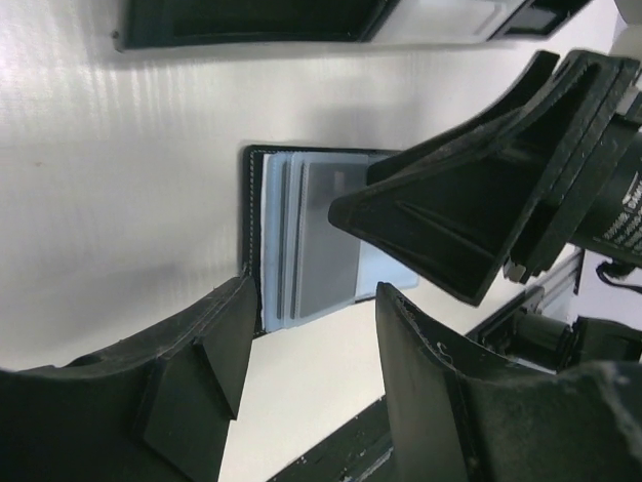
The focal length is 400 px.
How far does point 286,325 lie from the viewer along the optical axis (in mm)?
225

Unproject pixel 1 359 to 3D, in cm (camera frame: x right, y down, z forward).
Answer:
(-11.5, 4.3, 14.5)

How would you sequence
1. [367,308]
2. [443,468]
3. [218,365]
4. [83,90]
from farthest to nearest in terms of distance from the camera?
[367,308] > [83,90] > [218,365] > [443,468]

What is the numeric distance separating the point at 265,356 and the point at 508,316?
372 millimetres

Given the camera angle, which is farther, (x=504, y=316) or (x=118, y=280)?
(x=504, y=316)

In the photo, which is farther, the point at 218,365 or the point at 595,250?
the point at 595,250

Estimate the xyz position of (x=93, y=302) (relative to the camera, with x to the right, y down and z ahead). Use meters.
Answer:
(-0.092, 0.025, 0.162)

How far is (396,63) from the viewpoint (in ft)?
0.842

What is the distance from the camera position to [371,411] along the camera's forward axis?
32.8 cm

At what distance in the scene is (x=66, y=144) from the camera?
0.472 ft

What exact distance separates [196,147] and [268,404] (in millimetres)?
158

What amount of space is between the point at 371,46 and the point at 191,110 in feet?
0.405

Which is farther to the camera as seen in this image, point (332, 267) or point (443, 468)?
point (332, 267)

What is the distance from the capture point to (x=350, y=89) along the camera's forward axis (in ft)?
0.767

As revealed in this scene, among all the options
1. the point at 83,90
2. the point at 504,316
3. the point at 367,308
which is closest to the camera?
the point at 83,90

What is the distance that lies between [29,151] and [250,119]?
0.298ft

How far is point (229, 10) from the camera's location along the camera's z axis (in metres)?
0.135

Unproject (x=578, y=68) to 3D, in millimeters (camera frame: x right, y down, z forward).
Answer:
(86, -58, 131)

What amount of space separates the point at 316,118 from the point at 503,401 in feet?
0.650

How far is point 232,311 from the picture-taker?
0.371 ft

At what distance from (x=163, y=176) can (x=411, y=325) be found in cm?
12.5

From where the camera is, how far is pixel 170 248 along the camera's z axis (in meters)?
0.179

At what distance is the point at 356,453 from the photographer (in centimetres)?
32.6
